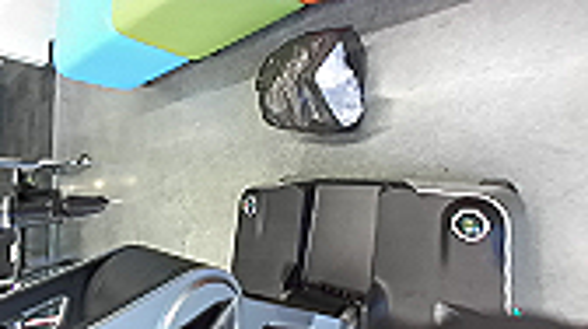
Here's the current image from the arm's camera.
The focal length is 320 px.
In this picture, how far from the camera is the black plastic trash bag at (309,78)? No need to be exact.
87 cm
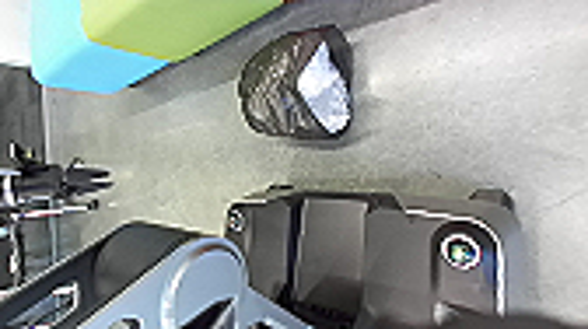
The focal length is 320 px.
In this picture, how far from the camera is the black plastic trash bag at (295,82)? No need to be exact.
79 cm
